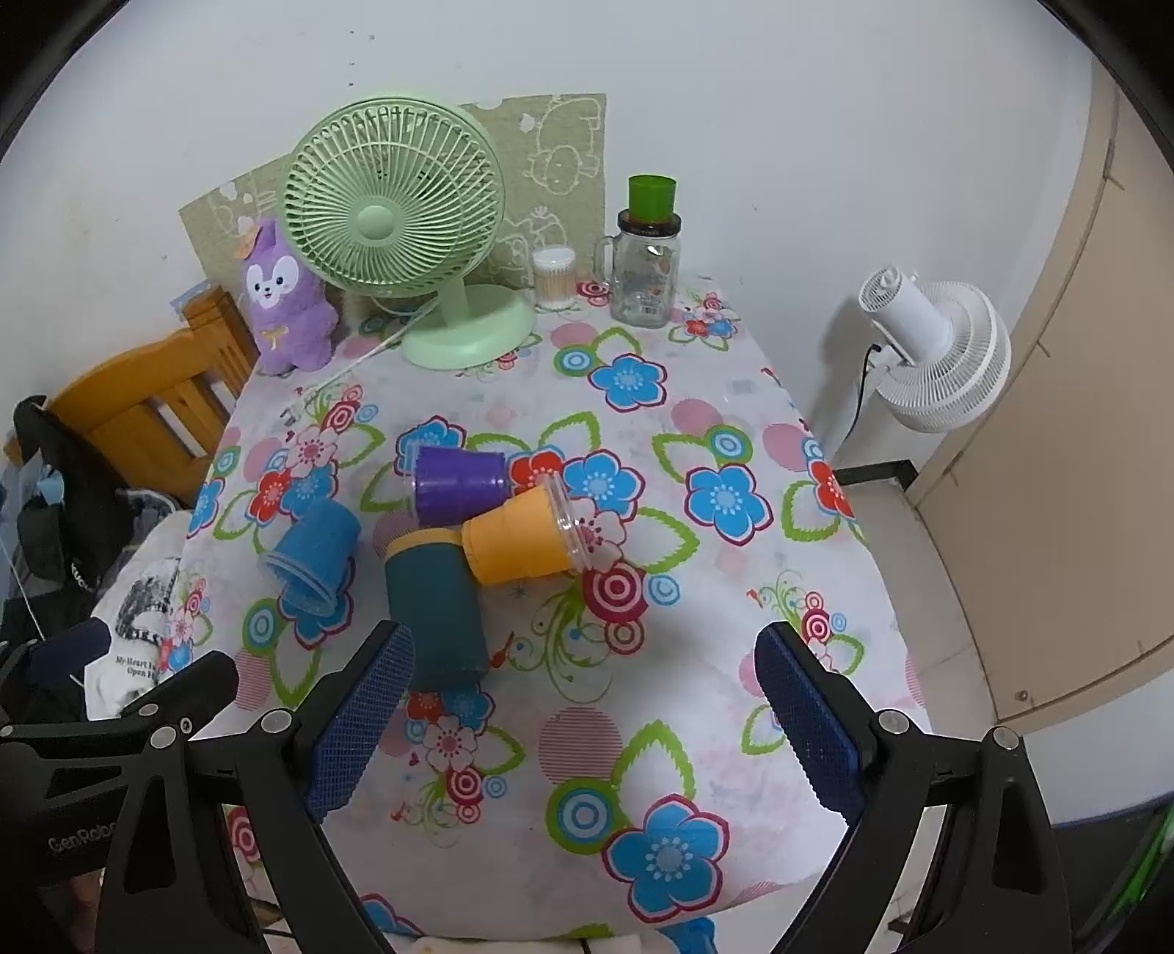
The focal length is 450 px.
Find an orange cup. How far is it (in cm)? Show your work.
Location: (527, 538)
Opposite edges: (466, 559), (574, 521)
Apparent size = sqrt((574 - 466)**2 + (559 - 521)**2) = 114 px
True size ~ 8.2 cm
Distance = focal length * true size / apparent size = 450 * 8.2 / 114 = 32.4 cm
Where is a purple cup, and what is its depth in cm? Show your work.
Location: (458, 485)
Opposite edges: (412, 486), (510, 486)
Apparent size = 510 - 412 = 98 px
True size ~ 7.7 cm
Distance = focal length * true size / apparent size = 450 * 7.7 / 98 = 35.4 cm
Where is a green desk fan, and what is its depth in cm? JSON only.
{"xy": [393, 197], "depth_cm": 28.5}
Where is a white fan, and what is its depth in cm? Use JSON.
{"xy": [947, 332], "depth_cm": 51.3}
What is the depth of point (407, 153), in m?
0.258
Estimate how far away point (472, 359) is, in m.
0.502
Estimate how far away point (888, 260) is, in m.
0.606
